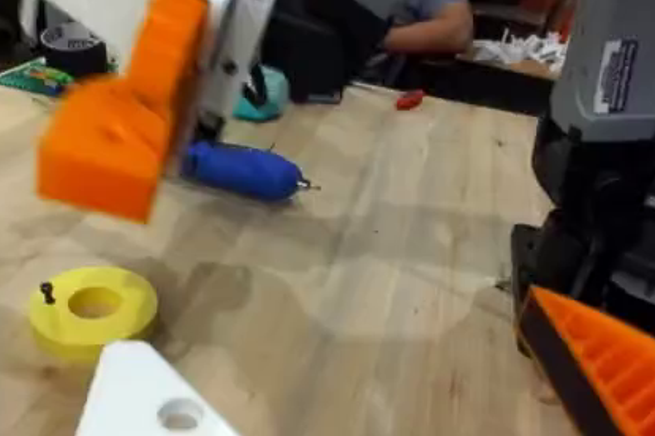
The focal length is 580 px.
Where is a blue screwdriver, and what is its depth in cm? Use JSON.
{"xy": [242, 168], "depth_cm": 57.1}
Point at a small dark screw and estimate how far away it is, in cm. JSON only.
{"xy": [48, 294], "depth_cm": 40.0}
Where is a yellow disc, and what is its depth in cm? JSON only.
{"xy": [94, 308], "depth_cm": 42.6}
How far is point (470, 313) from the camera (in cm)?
47.0
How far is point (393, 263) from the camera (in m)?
0.520
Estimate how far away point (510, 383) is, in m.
0.409
